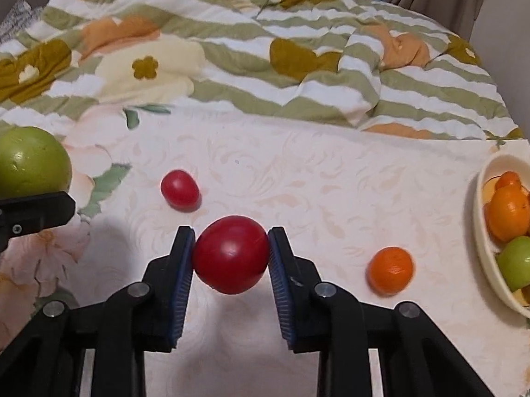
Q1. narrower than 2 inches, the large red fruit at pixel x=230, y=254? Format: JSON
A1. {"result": true}

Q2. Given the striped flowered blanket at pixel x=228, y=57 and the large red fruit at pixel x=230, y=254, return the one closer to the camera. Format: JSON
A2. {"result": "large red fruit"}

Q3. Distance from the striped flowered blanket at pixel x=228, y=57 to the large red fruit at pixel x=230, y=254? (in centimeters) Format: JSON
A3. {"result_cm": 61.3}

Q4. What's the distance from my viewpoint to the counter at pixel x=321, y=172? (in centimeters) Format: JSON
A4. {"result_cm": 25.9}

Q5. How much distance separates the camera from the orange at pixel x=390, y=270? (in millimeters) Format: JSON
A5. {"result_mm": 173}

